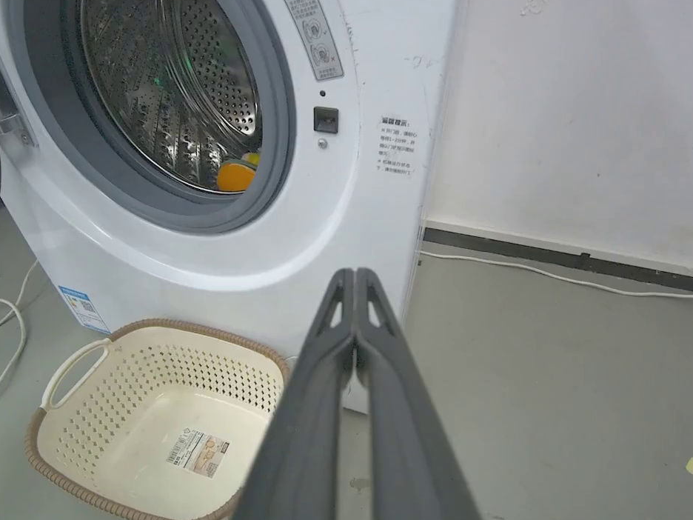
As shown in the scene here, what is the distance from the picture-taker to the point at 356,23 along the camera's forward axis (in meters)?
0.255

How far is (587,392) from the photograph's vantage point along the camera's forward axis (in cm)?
65.6

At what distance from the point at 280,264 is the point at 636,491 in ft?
2.061

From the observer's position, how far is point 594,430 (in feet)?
1.974

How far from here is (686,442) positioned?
1.911 ft

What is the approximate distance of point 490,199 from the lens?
866mm

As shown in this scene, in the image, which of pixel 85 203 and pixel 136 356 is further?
pixel 136 356

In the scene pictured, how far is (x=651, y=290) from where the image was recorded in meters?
0.844

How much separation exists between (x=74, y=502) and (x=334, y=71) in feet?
2.192

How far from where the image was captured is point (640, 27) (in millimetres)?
599

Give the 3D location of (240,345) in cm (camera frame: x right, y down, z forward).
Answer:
(-15.8, 12.7, 54.0)

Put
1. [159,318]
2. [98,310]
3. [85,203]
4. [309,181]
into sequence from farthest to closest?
[98,310], [159,318], [85,203], [309,181]

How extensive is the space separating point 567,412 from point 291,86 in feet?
2.225

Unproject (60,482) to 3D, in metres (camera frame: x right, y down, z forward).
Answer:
(-0.308, 0.240, 0.374)

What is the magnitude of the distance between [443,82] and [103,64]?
18.28 inches

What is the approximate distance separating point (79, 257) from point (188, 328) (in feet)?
0.658

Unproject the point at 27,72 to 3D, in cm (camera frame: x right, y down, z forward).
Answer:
(-36.1, -21.1, 39.0)

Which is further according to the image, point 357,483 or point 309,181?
point 357,483

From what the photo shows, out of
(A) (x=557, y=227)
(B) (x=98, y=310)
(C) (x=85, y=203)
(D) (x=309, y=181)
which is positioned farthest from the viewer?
(A) (x=557, y=227)

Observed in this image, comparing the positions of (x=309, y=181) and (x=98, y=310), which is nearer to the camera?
(x=309, y=181)

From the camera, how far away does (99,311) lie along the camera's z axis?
25.07 inches

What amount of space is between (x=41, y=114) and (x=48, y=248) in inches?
9.28

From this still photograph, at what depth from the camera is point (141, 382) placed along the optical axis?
593 mm
